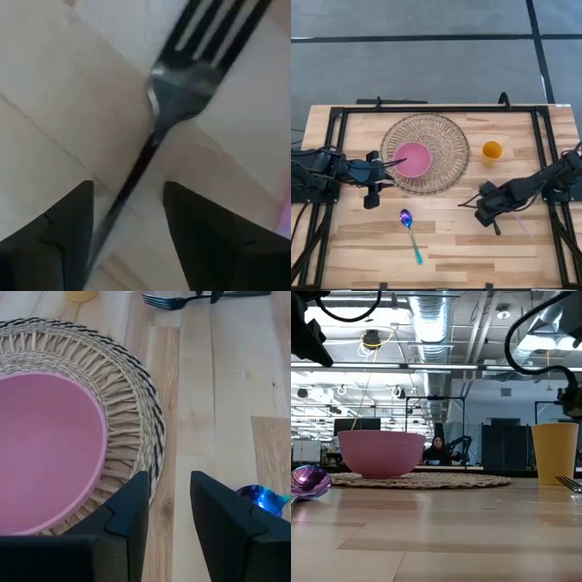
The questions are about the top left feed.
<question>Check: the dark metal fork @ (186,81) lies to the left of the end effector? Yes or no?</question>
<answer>no</answer>
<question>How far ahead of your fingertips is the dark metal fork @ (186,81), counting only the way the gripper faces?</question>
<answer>That'd be 0.007 metres.</answer>
